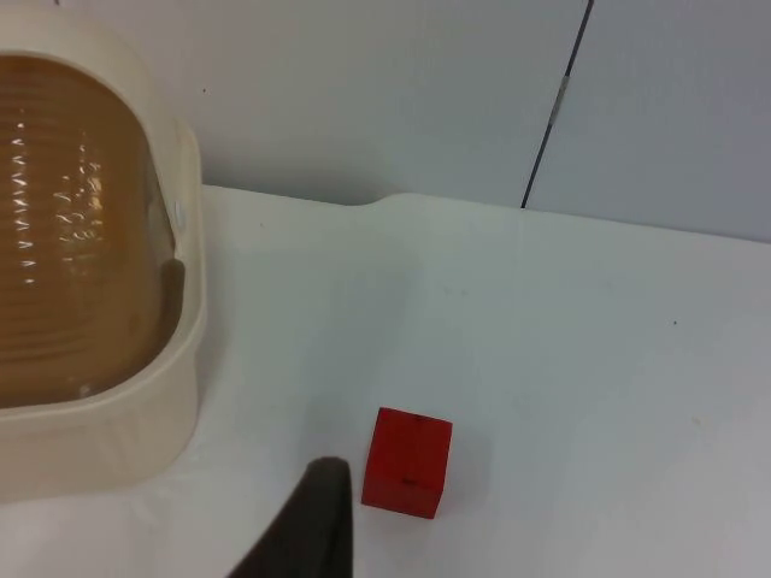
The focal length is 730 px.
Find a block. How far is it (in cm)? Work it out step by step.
Location: (408, 461)
Opposite edges: (397, 511), (417, 414)
Size in pixels = sqrt((417 - 397)**2 + (511 - 414)**2) = 99 px
True size ~ 6.7 cm
Depth = focal length * true size / size in pixels = 730 * 6.7 / 99 = 49.4 cm
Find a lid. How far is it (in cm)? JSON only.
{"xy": [66, 240], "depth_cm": 36.9}
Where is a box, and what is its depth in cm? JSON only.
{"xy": [182, 363], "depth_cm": 40.5}
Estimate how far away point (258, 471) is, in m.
0.505
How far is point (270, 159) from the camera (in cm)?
67.6
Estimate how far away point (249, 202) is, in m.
0.665
